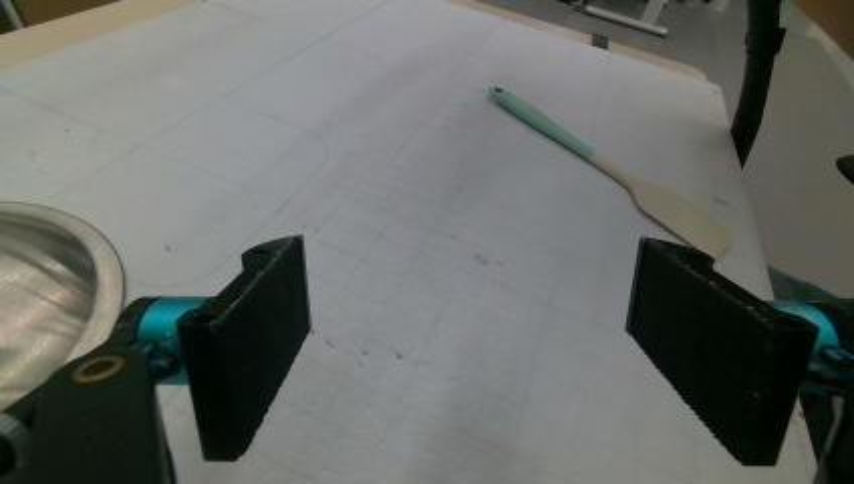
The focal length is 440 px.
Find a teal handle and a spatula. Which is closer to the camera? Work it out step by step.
Teal handle: pixel (508, 101), depth: about 35.1 cm
Spatula: pixel (665, 206), depth: about 29.6 cm
Depths: 29.6 < 35.1
Closer to the camera: spatula
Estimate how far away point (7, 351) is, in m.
0.167
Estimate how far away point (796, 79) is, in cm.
239.9
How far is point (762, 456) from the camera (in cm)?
6.4
